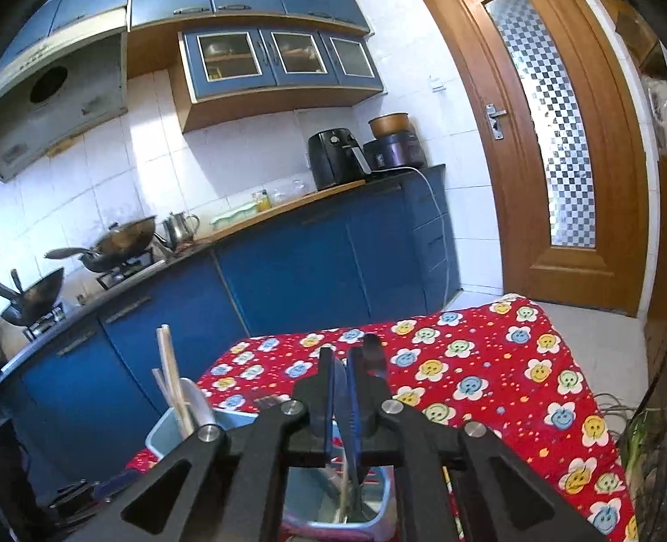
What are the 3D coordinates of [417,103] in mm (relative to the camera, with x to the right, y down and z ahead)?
(459, -943, 1250)

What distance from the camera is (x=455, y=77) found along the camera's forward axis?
1.009 meters

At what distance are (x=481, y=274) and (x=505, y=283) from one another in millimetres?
168

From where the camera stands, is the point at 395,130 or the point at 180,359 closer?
the point at 180,359

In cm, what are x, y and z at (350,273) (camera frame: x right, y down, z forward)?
(6.3, 0.8, 99.8)

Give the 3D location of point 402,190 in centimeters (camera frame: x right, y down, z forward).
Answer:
(31.0, -36.2, 115.1)

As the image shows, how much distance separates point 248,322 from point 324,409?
738 mm

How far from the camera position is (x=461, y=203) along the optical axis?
1344 millimetres

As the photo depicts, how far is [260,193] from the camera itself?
4.026ft

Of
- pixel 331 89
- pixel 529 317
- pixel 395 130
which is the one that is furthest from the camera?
pixel 395 130

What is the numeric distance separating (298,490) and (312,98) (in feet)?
4.956

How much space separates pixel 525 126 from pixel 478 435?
4.472 feet

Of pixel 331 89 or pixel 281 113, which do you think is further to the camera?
pixel 281 113

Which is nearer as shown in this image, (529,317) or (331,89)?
(529,317)

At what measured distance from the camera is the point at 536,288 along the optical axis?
113.5 centimetres

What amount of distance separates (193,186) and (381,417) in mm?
1267

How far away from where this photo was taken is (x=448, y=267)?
1454mm

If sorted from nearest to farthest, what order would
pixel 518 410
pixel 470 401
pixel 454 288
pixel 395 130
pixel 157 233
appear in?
pixel 518 410 < pixel 470 401 < pixel 157 233 < pixel 395 130 < pixel 454 288

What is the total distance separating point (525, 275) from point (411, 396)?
4.263 ft

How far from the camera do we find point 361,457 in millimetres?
63

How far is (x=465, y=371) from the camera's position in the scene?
275 mm

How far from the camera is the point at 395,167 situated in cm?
127.6

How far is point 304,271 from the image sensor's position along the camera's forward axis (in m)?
0.876
